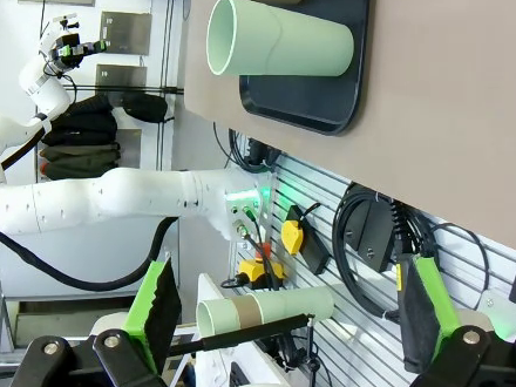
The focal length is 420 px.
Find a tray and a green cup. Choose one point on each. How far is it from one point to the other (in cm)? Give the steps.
Tray: at (331, 90), depth: about 53.8 cm
Green cup: at (279, 43), depth: about 44.2 cm
Offset across the image: about 7.6 cm
Depth offset = 53.8 - 44.2 = 9.6 cm
Straight-line distance = sqrt(offset across the image^2 + depth offset^2) = sqrt(7.6^2 + 9.6^2) = 12.2 cm
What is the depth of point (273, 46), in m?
0.439
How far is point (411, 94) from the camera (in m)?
0.416
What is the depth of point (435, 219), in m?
0.569
